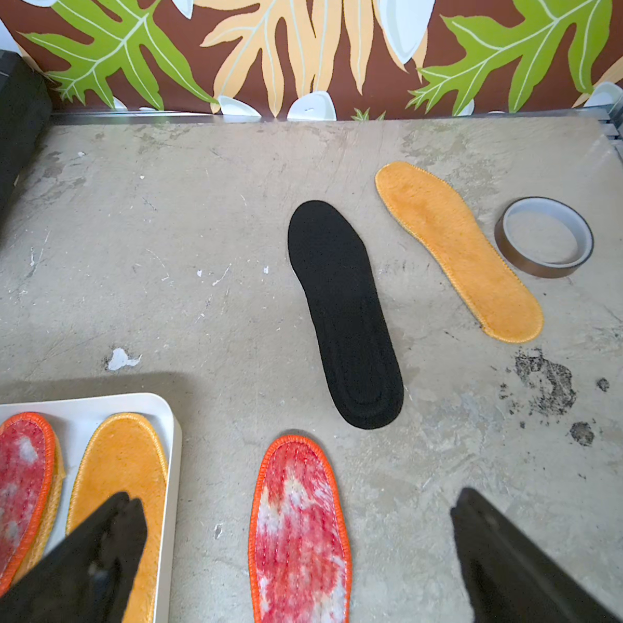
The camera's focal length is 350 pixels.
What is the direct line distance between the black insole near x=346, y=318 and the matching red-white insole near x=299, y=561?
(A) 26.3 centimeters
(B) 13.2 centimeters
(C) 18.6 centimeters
(C)
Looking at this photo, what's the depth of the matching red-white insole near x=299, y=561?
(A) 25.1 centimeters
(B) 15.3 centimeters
(A)
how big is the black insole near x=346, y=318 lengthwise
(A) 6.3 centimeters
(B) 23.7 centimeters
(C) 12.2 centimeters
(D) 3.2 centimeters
(B)
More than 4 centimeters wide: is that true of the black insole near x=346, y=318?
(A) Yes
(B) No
(A)
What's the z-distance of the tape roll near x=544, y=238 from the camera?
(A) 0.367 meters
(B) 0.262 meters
(A)
